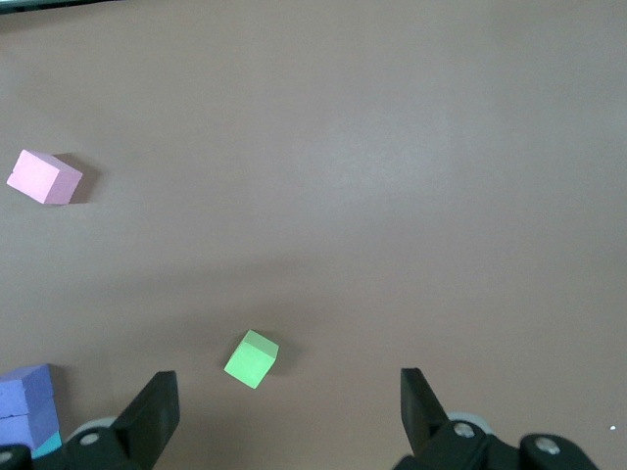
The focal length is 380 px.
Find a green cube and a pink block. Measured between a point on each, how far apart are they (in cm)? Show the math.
Green cube: pixel (253, 357), depth ≈ 60.3 cm
Pink block: pixel (42, 176), depth ≈ 57.0 cm
Offset across the image ≈ 42.5 cm
Depth offset = 60.3 - 57.0 = 3.3 cm
Distance = √(offset across the image² + depth offset²) = √(42.5² + 3.3²) = 42.6 cm
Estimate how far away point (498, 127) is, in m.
0.62
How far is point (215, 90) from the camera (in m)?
0.62
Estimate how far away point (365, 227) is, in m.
0.64
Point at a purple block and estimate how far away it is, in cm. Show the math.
Pixel: (26, 386)
Edges: (21, 368), (28, 413)
Size in pixels = √((28 - 21)² + (413 - 368)²) = 46 px
Actual size ≈ 7.7 cm
Distance = focal length · actual size / size in pixels = 380 · 7.7 / 46 = 63.6 cm
